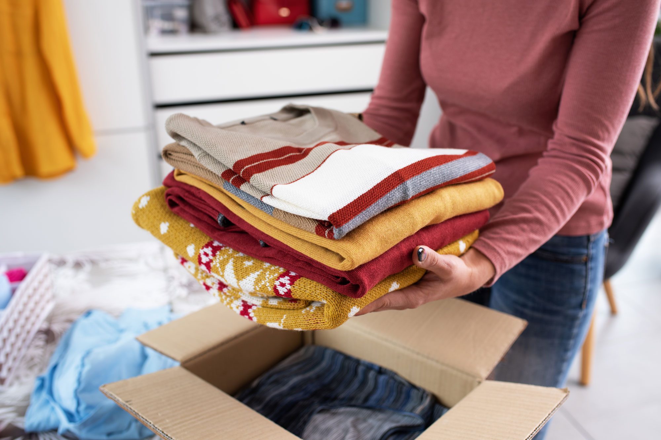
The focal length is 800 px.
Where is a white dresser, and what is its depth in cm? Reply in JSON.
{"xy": [261, 72], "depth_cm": 213.4}
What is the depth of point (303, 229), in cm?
72.0
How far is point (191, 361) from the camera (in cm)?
90.2
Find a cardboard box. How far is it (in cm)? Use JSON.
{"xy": [378, 339], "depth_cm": 96.7}
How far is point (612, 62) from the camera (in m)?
0.85
